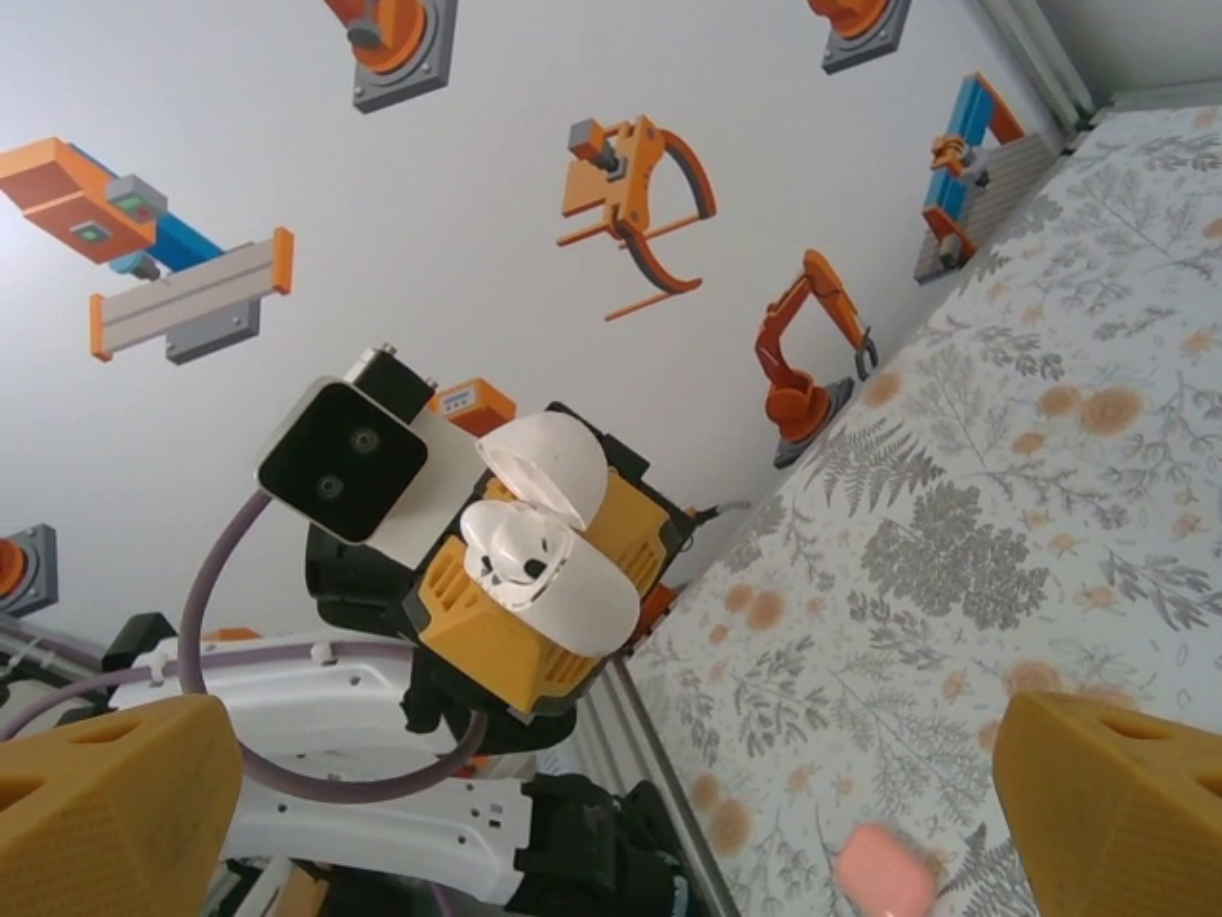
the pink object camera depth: 17.5 inches
